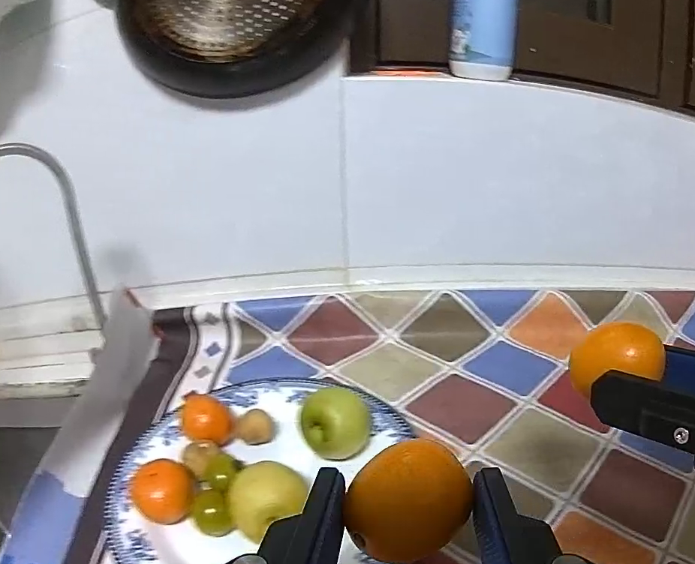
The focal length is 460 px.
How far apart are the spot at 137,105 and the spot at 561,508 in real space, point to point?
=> 47.8 cm
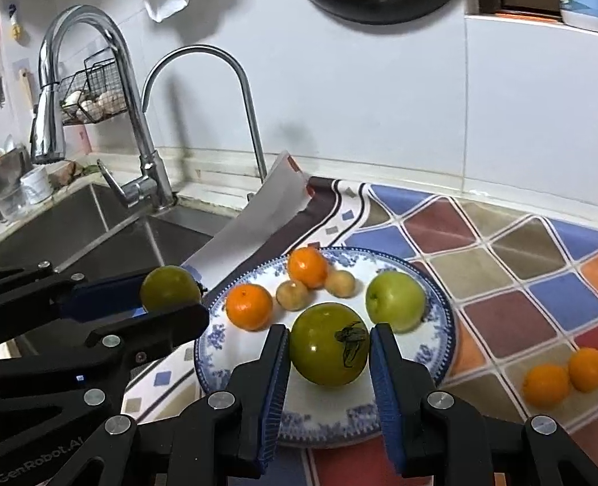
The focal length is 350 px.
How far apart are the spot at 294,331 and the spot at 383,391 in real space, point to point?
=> 4.1 cm
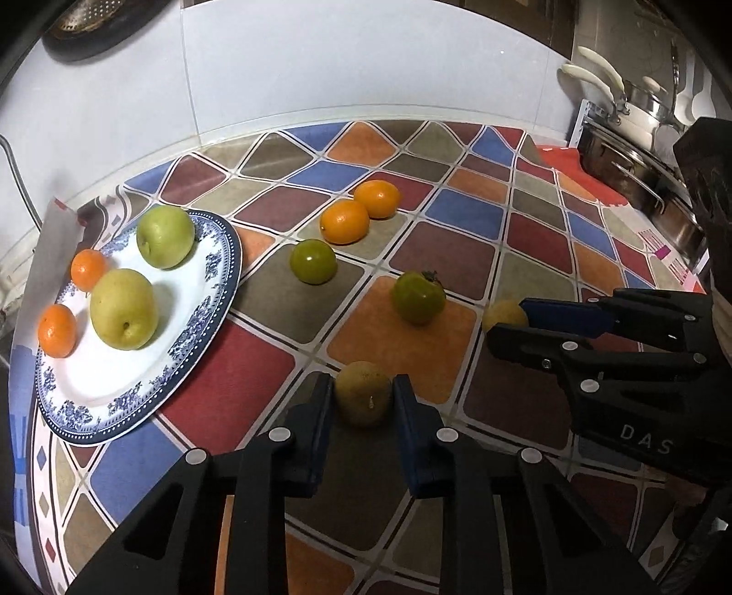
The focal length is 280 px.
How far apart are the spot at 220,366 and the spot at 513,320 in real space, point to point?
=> 16.0 cm
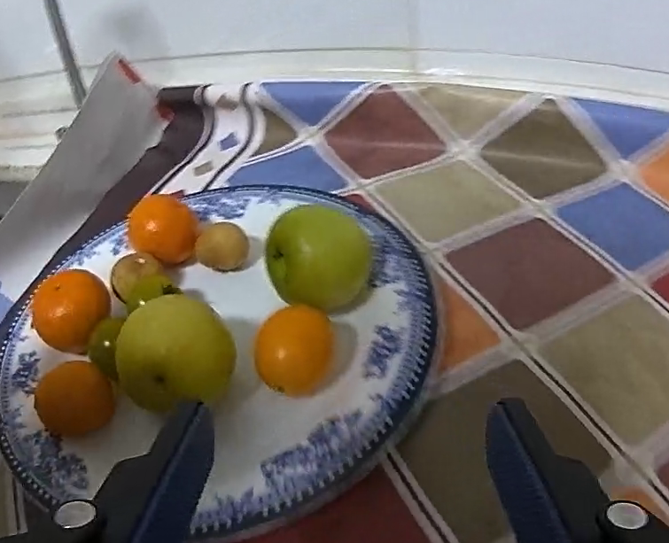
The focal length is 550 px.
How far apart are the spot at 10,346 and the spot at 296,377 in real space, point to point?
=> 15.9 cm
